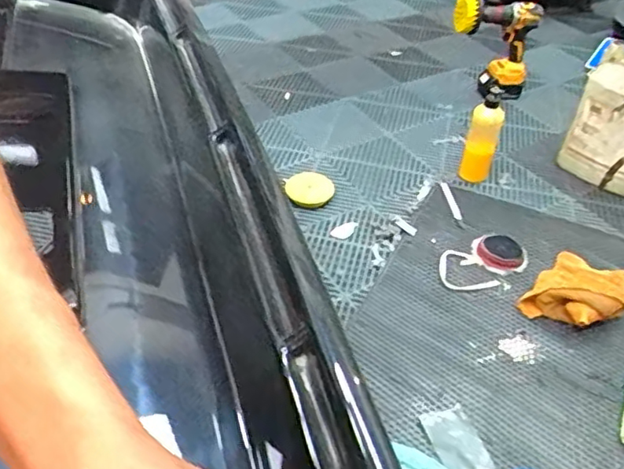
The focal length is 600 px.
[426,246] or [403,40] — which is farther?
[403,40]

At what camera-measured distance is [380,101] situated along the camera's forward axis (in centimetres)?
158.0

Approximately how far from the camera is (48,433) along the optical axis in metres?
0.20

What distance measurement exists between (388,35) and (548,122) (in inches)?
23.49

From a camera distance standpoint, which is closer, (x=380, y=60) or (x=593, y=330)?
(x=593, y=330)

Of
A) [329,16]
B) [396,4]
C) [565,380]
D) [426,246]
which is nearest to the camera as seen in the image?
[565,380]

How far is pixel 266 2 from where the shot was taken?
2.31 meters

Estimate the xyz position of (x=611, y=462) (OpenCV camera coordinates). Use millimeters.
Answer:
(415, 315, 825)

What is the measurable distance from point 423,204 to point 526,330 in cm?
35.6

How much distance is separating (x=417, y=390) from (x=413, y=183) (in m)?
0.57

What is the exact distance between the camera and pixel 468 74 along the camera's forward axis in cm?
164.9

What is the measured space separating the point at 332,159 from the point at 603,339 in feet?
2.20

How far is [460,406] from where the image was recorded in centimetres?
87.9

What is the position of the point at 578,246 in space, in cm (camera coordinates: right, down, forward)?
(54.9, 2.5, 123.0)

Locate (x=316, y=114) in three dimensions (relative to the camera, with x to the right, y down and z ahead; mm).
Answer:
(11, -316, 1571)

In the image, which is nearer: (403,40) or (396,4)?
(403,40)

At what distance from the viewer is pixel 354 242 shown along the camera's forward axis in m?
1.16

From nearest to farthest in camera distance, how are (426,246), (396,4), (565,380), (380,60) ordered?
(565,380)
(426,246)
(380,60)
(396,4)

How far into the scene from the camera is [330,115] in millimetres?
1560

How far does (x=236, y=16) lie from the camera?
222.7 centimetres

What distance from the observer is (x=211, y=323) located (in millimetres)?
506

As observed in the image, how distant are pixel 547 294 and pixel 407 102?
0.76m

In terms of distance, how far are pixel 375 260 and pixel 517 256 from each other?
0.840 feet
